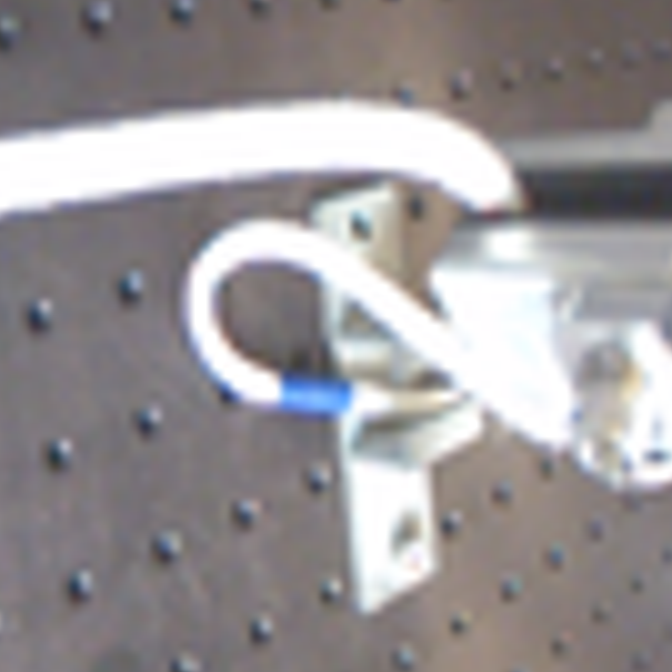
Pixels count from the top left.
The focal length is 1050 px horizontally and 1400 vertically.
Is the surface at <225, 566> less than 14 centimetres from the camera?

No.

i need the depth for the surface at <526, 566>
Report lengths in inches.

14.0 inches.

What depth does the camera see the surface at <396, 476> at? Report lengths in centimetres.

30.9 centimetres.

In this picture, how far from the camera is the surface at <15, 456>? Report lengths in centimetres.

23.5 centimetres.

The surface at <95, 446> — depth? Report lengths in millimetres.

249 millimetres.

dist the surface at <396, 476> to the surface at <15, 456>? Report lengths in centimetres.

11.8 centimetres.

